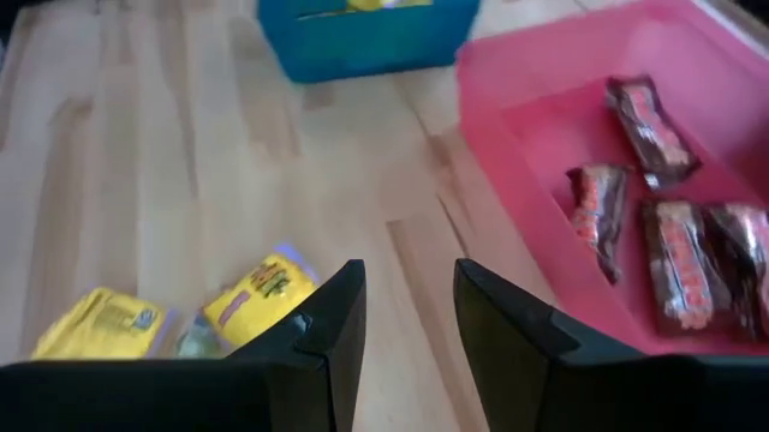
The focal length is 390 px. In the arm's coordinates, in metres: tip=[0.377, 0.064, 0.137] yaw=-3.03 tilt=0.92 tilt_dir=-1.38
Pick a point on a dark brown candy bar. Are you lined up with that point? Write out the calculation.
Dark brown candy bar: pixel (668, 160)
Where the gripper would land if it went straight down: (424, 374)
Error right in the picture: about 0.179 m
Error up in the picture: about 0.135 m
Picture right, in the arm's axes = (cos(yaw), sin(yaw)) = (cos(-3.03), sin(-3.03)) = (-0.994, -0.111)
Picture up, in the arm's axes = (-sin(yaw), cos(yaw)) = (0.111, -0.994)
Move = error right * picture right + error up * picture up = 0.179 * (-0.994, -0.111) + 0.135 * (0.111, -0.994) = (-0.163, -0.154) m
New position = tip + move = (0.377, 0.064) + (-0.163, -0.154) = (0.214, -0.090) m
Distance to move = sqrt((-0.163)^2 + (-0.154)^2) = 0.224 m
Lined up (within 0.02 m)? 0.224 >= 0.02, so no
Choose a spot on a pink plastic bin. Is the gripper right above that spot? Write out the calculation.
Pink plastic bin: pixel (541, 125)
Where the gripper would land if it went straight down: (424, 374)
Error right in the picture: about 0.106 m
Error up in the picture: about 0.189 m
Picture right, in the arm's axes = (cos(yaw), sin(yaw)) = (cos(-3.03), sin(-3.03)) = (-0.994, -0.111)
Picture up, in the arm's axes = (-sin(yaw), cos(yaw)) = (0.111, -0.994)
Move = error right * picture right + error up * picture up = 0.106 * (-0.994, -0.111) + 0.189 * (0.111, -0.994) = (-0.084, -0.200) m
New position = tip + move = (0.377, 0.064) + (-0.084, -0.200) = (0.293, -0.136) m
Distance to move = sqrt((-0.084)^2 + (-0.200)^2) = 0.217 m
Lined up (within 0.02 m)? 0.217 >= 0.02, so no
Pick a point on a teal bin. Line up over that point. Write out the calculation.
Teal bin: pixel (332, 46)
Where the gripper would land if it went straight down: (424, 374)
Error right in the picture: about -0.062 m
Error up in the picture: about 0.251 m
Picture right, in the arm's axes = (cos(yaw), sin(yaw)) = (cos(-3.03), sin(-3.03)) = (-0.994, -0.111)
Picture up, in the arm's axes = (-sin(yaw), cos(yaw)) = (0.111, -0.994)
Move = error right * picture right + error up * picture up = -0.062 * (-0.994, -0.111) + 0.251 * (0.111, -0.994) = (0.089, -0.243) m
New position = tip + move = (0.377, 0.064) + (0.089, -0.243) = (0.466, -0.179) m
Distance to move = sqrt(0.089^2 + (-0.243)^2) = 0.259 m
Lined up before the move (within 0.02 m)? 0.259 >= 0.02, so no
